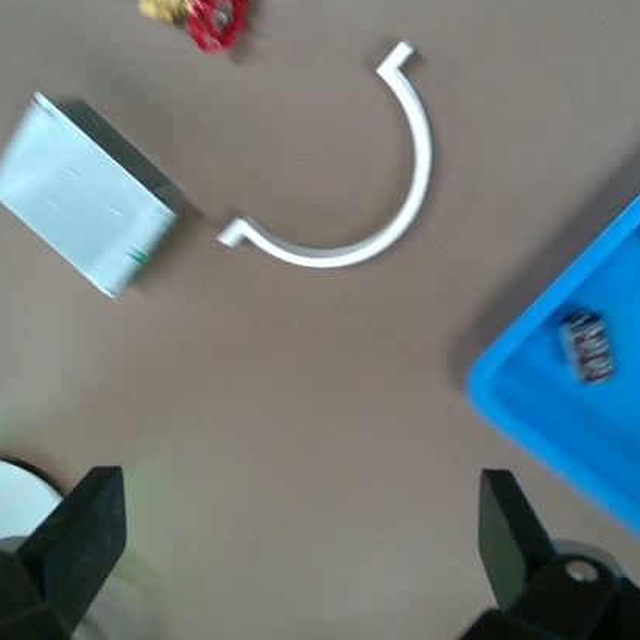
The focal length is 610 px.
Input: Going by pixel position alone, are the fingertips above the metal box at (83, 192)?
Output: no
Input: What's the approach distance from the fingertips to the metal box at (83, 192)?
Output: 30.4 cm
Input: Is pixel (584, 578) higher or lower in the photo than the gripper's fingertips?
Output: lower
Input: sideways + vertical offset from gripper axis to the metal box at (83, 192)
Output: 18.6 cm left / 9.7 cm up
